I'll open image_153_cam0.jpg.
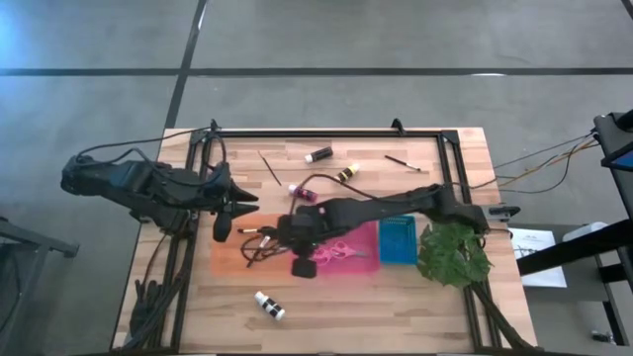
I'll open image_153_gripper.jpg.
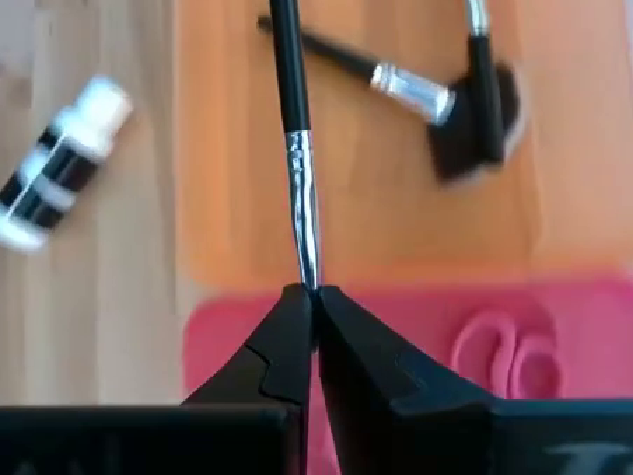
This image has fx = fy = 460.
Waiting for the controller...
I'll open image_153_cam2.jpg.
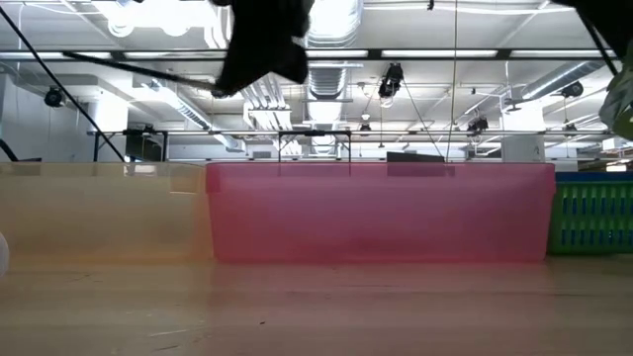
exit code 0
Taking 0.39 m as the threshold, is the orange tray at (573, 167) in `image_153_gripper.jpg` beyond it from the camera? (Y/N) N
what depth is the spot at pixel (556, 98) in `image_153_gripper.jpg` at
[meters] 0.256 m
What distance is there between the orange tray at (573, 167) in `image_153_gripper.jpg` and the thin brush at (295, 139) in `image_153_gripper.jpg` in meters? 0.208 m
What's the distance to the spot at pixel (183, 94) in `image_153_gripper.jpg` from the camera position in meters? 0.260 m
